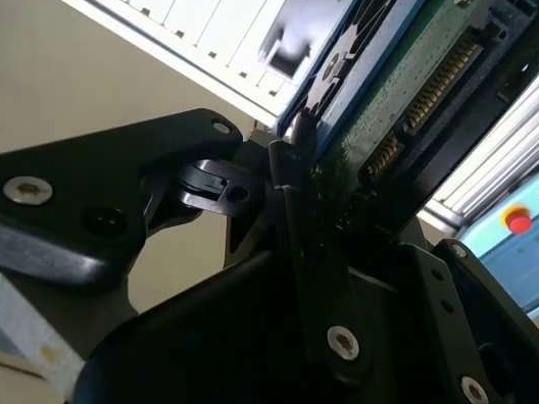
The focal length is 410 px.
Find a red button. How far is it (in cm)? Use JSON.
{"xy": [519, 221], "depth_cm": 50.7}
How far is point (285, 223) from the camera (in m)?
0.09
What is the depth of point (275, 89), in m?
0.48
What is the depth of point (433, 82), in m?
0.10
